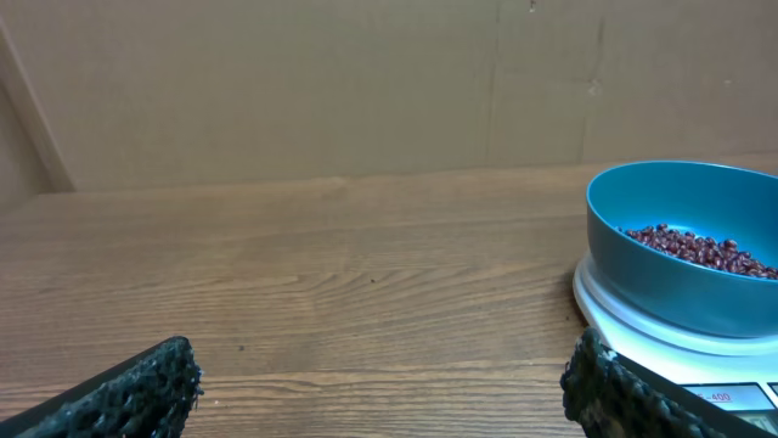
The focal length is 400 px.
<question>How far ahead of the fingertips is the bowl at (711, 200), measured along the gripper's pointing direction? A rough figure will do.</question>
<answer>242 mm.</answer>
<question>Move the end effector until it points at the scale at (722, 366) — how far in each direction, sideways and vertical? A rough figure will do.</question>
<answer>220 mm right, 128 mm down.</answer>
<question>Would a 200 mm advance of the TCP along its approach vector fall short of the scale at (722, 366)? True or false?</question>
<answer>False.</answer>
<question>how much left or right till im lined up with the bowl at (711, 200)
A rough figure will do.</question>
<answer>278 mm right.</answer>
